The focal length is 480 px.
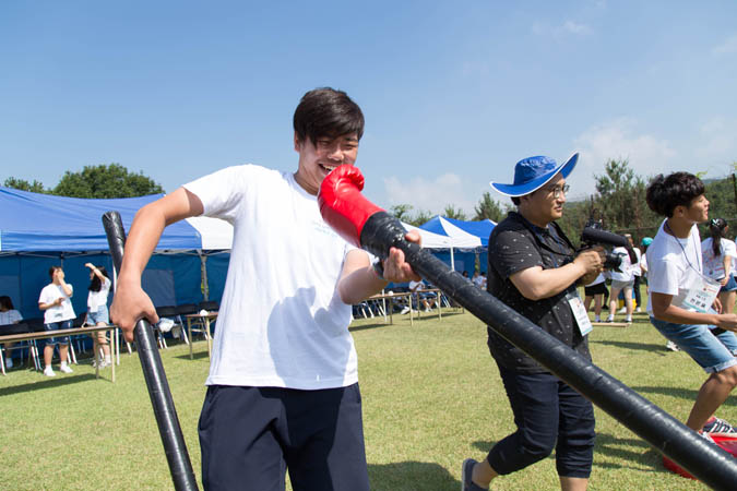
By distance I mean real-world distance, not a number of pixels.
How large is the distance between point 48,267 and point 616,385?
1356 cm

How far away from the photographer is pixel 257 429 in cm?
149

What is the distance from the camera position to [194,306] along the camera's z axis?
13336mm

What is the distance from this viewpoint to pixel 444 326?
489 inches

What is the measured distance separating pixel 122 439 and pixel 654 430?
529 cm

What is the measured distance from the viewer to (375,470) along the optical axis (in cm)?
372

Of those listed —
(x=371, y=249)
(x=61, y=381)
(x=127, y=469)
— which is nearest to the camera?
(x=371, y=249)

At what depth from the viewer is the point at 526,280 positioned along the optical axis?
2410 mm

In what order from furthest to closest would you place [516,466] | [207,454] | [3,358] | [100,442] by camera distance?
[3,358]
[100,442]
[516,466]
[207,454]

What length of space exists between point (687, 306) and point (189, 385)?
6294mm

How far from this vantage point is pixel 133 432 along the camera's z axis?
5035mm

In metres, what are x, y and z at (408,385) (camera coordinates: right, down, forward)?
(0.54, 1.86, 6.38)

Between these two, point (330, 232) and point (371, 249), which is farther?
point (330, 232)

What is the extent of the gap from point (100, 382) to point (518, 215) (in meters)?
7.52

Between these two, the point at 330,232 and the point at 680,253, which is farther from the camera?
the point at 680,253

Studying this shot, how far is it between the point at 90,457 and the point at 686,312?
4.99 metres

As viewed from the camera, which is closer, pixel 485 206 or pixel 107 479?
pixel 107 479

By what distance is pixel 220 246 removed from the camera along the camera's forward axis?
35.4 feet

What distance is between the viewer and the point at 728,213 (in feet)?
87.9

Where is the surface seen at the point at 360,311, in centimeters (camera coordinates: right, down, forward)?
(-27, 233, 1700)

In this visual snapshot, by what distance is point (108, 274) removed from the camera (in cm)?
1254

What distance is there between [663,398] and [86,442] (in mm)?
6044

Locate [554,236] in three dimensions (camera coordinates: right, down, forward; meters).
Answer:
(1.10, -0.05, 2.85)
